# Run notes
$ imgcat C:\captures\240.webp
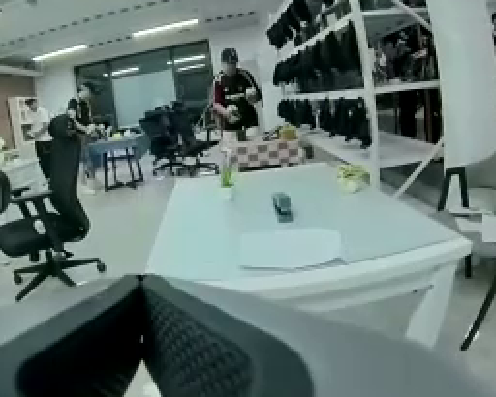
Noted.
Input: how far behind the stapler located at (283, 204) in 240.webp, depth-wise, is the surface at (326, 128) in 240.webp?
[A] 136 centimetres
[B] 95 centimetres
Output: [A]
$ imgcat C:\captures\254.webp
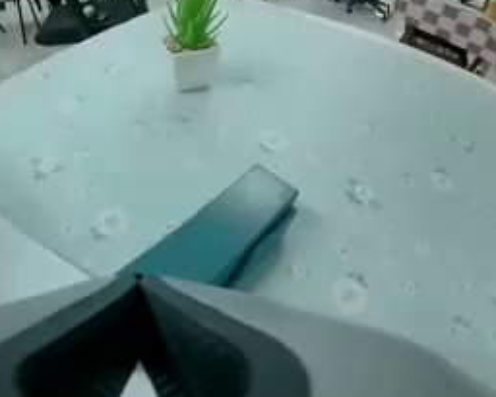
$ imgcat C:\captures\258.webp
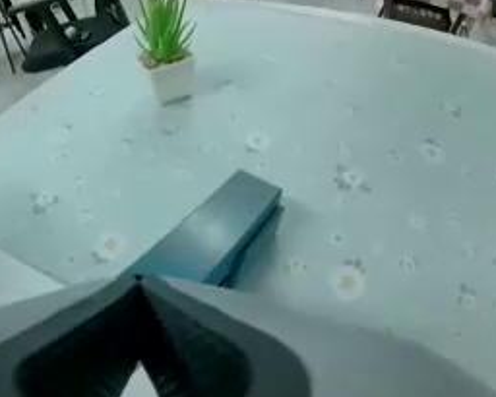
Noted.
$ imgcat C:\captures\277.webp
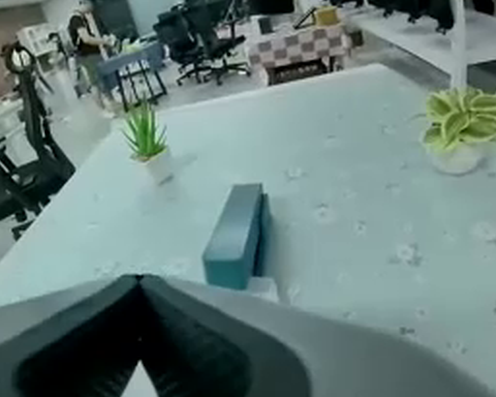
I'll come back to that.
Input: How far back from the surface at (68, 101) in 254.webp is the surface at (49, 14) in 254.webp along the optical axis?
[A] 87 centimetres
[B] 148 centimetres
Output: [A]
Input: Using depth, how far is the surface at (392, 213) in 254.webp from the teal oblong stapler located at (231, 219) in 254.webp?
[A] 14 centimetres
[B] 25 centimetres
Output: [A]
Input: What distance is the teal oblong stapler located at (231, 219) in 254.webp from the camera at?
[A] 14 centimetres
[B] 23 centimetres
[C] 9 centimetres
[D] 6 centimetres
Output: [A]
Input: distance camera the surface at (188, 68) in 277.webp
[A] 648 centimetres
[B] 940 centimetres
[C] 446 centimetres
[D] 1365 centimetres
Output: [C]
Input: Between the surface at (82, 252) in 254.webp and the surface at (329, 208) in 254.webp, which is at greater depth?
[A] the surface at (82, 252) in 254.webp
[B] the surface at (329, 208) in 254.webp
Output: [B]
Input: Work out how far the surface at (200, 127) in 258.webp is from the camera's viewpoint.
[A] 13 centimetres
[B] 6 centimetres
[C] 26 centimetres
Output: [C]
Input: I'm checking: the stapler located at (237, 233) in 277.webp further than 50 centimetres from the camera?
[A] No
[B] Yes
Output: [A]
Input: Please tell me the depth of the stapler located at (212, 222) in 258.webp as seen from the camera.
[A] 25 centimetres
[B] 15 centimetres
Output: [B]
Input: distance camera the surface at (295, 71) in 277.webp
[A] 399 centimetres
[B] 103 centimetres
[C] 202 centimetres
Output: [C]
